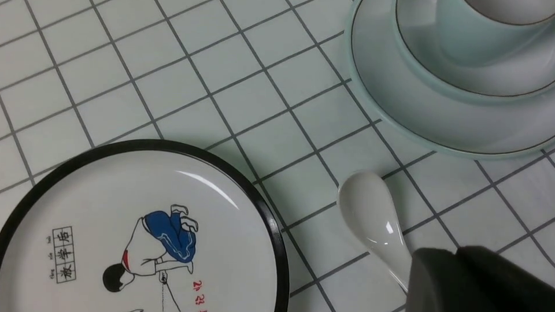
### How much is the width of the spoon at column 365, row 199 in cm? Answer in JSON.
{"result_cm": 2.9}

### If you stretched a string from the plate at column 137, row 266 straight to the spoon at column 365, row 199, how long would it be in cm? Answer in JSON.
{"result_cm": 15.8}

### What's your best estimate of how long the spoon at column 365, row 199 is in cm? Answer in JSON.
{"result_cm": 7.2}

